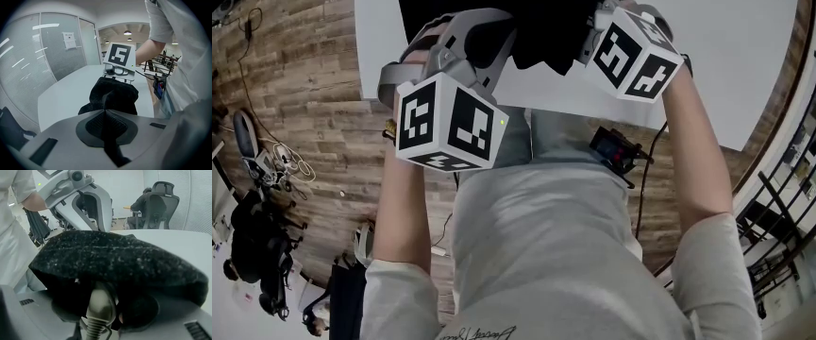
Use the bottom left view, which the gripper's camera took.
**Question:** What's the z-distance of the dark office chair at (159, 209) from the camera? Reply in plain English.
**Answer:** Approximately 62.8 cm.

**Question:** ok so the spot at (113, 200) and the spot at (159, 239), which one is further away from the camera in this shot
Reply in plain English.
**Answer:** The spot at (113, 200), I'd say.

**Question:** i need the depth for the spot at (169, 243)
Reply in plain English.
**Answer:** That's 22.4 cm.

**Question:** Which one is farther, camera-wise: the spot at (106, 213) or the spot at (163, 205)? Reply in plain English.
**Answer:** The more distant is the spot at (163, 205).

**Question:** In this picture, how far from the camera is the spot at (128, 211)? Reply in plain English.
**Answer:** Close to 245.6 cm.

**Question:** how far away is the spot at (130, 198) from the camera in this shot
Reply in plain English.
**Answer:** About 209.6 cm from the camera.

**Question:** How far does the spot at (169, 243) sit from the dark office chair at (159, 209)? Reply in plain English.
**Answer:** Just about 78.9 cm.

